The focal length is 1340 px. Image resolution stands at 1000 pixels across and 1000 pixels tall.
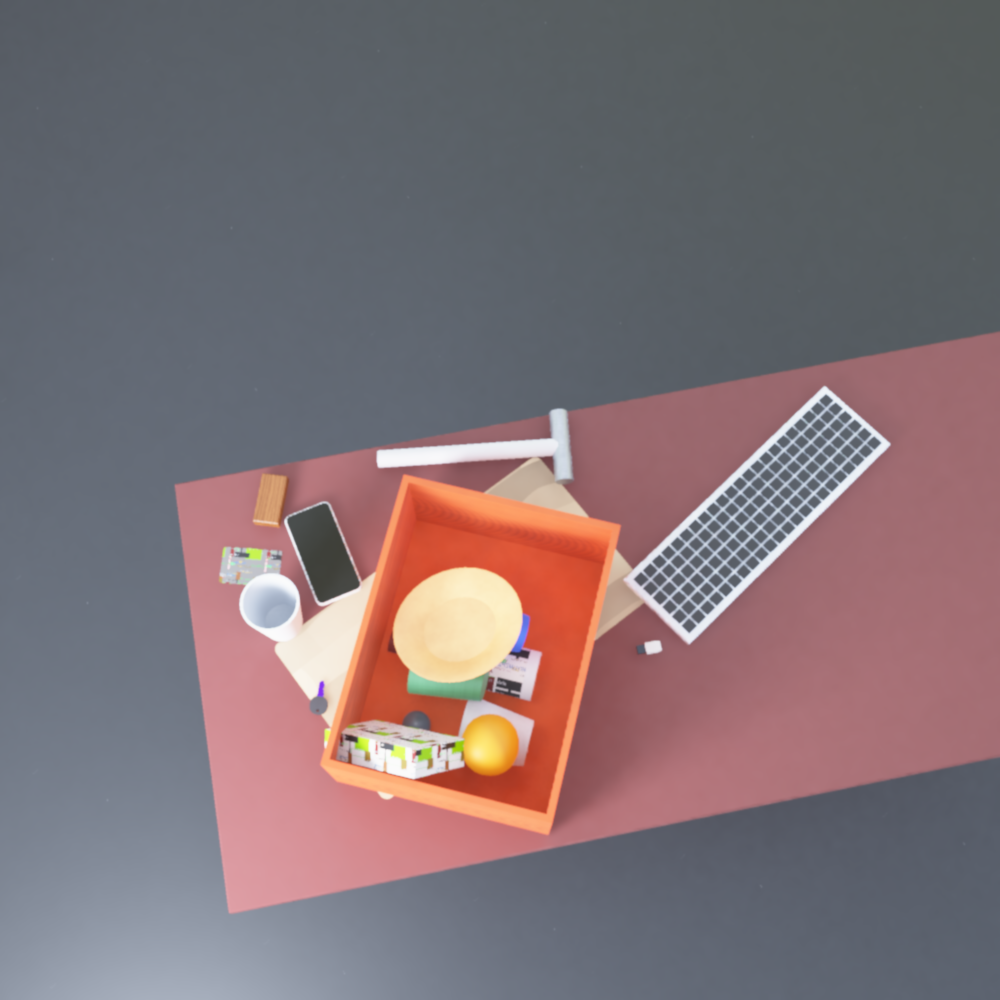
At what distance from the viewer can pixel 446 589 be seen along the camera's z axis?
1811 millimetres

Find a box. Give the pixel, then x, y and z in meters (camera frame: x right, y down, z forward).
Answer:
(399, 749), at (-0.125, 0.311, 1.669)

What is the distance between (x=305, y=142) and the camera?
9.853ft

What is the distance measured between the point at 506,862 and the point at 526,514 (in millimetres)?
951

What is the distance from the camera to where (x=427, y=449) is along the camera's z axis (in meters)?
1.980

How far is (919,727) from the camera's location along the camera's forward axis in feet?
6.134

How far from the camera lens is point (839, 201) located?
2.948 meters

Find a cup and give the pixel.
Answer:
(272, 607)

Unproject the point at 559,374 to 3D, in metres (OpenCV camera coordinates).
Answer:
(0.125, -0.264, 2.819)

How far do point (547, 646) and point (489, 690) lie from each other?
4.44 inches

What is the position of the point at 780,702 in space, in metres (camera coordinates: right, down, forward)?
(0.394, 0.284, 1.882)

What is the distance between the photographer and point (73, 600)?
266.7 centimetres

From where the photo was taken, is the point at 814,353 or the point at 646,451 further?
the point at 814,353

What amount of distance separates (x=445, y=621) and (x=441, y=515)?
189mm

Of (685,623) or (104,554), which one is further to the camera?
(104,554)

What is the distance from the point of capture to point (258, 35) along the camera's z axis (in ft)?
10.157

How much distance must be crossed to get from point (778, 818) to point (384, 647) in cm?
100.5

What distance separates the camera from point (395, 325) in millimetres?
2857

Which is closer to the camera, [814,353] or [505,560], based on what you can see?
[505,560]
